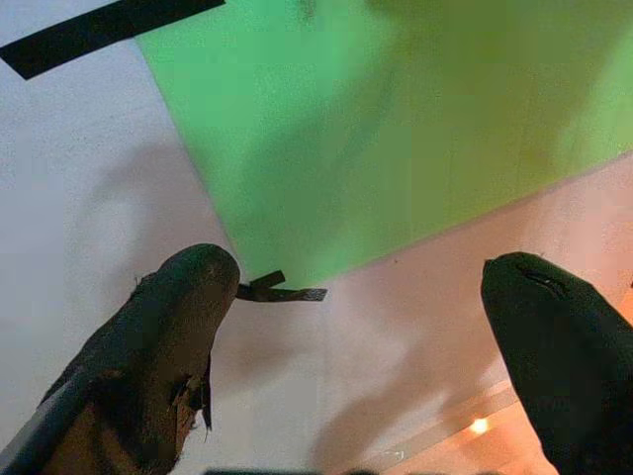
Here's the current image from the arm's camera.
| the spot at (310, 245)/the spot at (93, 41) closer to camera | the spot at (93, 41) |
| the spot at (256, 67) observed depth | 251 millimetres |
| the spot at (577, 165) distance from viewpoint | 418 millimetres |
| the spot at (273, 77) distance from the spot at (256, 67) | 12 millimetres |
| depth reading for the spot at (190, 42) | 230 millimetres |
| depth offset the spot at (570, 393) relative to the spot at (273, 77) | -191 millimetres |
